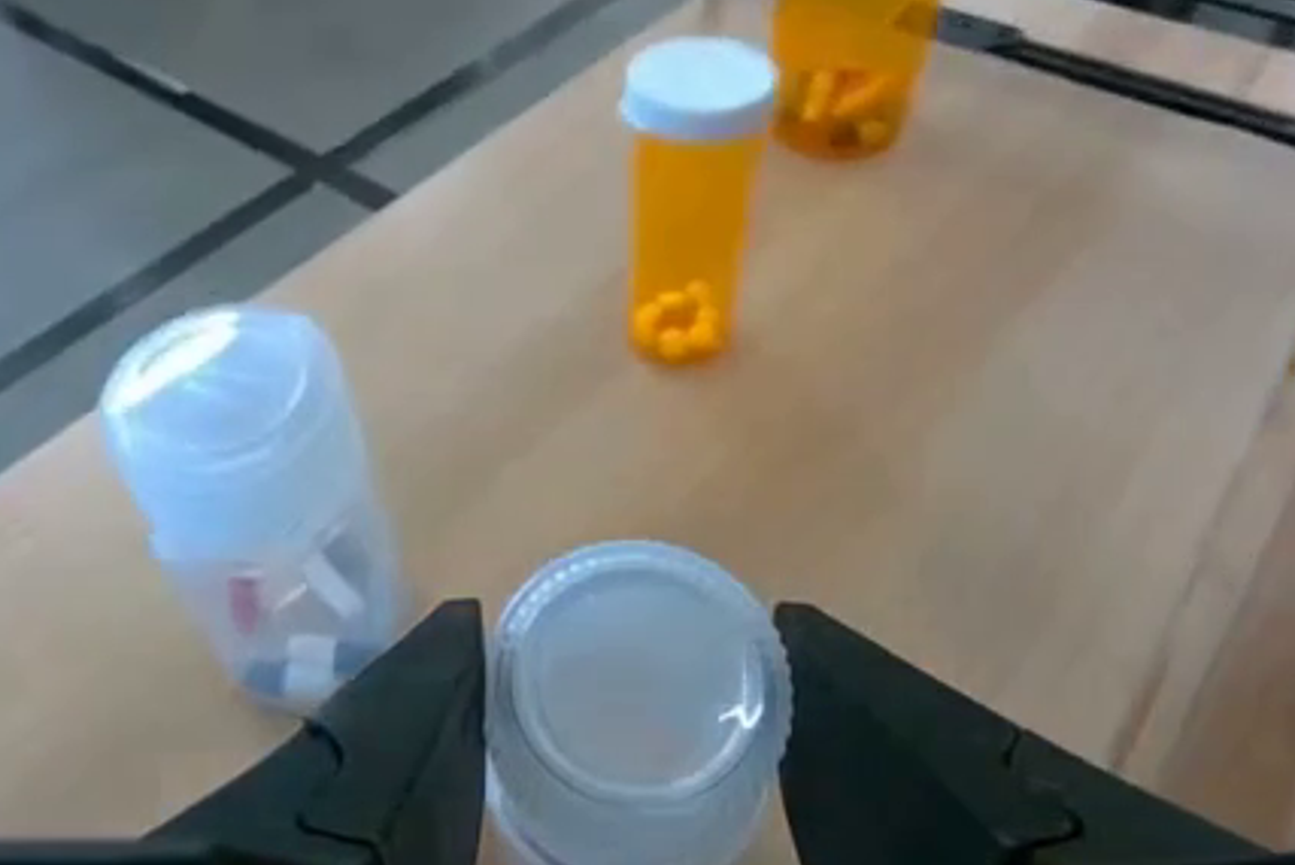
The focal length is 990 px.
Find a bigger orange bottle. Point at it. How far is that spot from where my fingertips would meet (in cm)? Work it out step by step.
Where the fingertips would meet: at (647, 654), depth ≈ 11.0 cm
Bigger orange bottle: at (853, 37), depth ≈ 23.9 cm
Ahead = object depth - fingertip depth = 23.9 - 11.0 = 12.9 cm
Right of the fingertips ≈ 6.3 cm
Down from the fingertips ≈ -12.8 cm
Distance = √(ahead² + right² + down²) = √(12.9² + 6.3² + (-12.8)²) = 19.2 cm
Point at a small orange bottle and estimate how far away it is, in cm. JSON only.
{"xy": [692, 198], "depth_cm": 18.3}
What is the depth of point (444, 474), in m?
0.196
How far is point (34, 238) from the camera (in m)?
1.751
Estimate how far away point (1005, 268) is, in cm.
23.0
